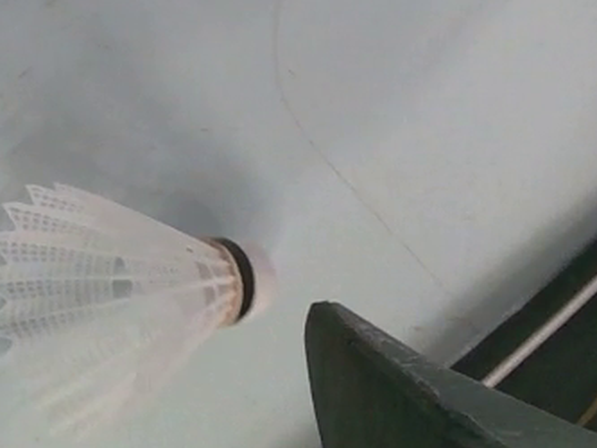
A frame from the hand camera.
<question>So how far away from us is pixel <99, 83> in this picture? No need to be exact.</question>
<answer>About 22 cm</answer>
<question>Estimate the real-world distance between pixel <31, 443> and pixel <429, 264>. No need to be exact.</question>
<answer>About 16 cm</answer>
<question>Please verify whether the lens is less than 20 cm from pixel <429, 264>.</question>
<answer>No</answer>
